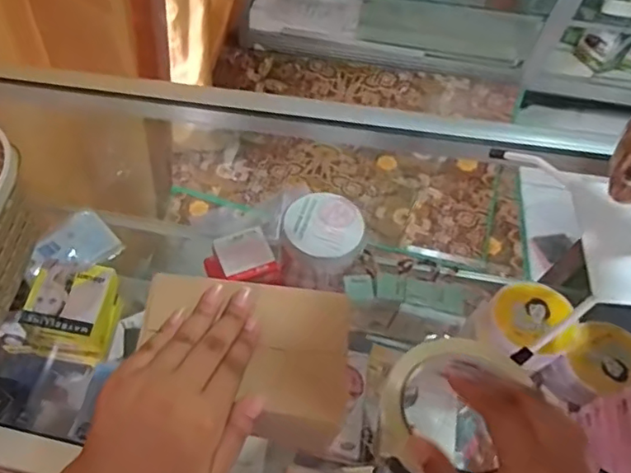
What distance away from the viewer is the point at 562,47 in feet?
6.241

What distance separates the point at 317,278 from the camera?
2.061 ft

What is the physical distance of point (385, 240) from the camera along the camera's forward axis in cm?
170.3

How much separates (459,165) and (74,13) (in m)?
1.305

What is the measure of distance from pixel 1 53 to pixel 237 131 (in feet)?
3.372

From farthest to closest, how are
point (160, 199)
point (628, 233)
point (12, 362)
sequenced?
point (160, 199)
point (12, 362)
point (628, 233)

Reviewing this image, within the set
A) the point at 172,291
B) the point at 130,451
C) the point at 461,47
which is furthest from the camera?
the point at 461,47

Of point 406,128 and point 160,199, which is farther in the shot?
point 160,199

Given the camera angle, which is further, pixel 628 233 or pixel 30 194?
pixel 30 194

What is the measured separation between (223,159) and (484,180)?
79.0cm

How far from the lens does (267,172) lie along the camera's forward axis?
1729 mm

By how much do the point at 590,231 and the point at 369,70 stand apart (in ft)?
4.965

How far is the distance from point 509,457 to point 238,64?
183.6cm

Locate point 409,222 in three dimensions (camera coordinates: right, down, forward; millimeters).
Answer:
(259, -38, 1730)

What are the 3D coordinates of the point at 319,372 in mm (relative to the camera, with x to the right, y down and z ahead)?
(0, 82, 338)

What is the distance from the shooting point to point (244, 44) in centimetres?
193.4

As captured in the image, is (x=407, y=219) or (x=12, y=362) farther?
(x=407, y=219)

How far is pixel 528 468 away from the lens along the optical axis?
304mm

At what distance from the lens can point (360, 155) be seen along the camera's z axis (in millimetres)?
1818

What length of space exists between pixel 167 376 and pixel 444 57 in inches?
72.35

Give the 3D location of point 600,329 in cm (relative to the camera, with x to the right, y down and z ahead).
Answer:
(28.3, 9.7, 64.3)

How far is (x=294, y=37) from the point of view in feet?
6.085

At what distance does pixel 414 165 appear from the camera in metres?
1.829
